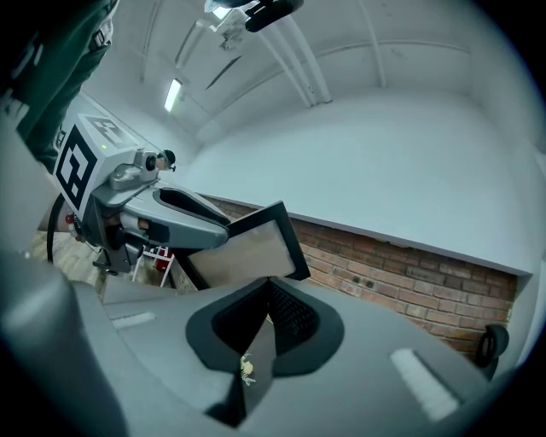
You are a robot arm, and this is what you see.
How far does the camera sit from point 257,167?
Answer: 121.9 centimetres
So how far away from us is point 297,130 in this picture?
Answer: 114.6 centimetres
please estimate depth for point 217,136
Answer: 296.5 centimetres
Please tell me whether point 336,113 or point 316,98 is farther from the camera.
Answer: point 316,98
Which is farther away in this picture, point 329,101 or point 290,237?
Answer: point 329,101
Distance of point 316,98 relative to point 290,237?
Answer: 172.8 centimetres
